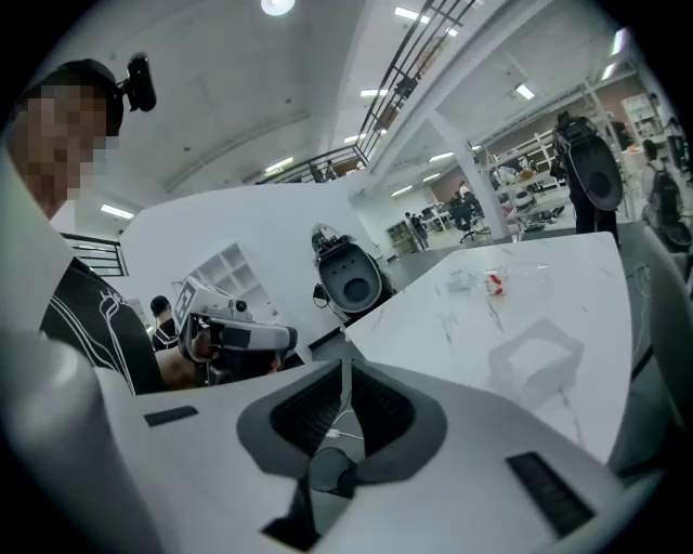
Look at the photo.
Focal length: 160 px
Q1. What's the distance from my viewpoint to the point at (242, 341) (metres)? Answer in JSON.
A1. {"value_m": 0.150}

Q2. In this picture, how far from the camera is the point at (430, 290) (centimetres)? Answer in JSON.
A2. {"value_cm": 55.3}

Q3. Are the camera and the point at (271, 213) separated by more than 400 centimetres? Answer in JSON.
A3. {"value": false}

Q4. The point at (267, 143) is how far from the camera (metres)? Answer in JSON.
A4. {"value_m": 4.144}

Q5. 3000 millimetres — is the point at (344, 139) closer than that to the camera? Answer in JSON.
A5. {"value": false}

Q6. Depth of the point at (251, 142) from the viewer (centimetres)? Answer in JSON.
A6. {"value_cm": 374.5}

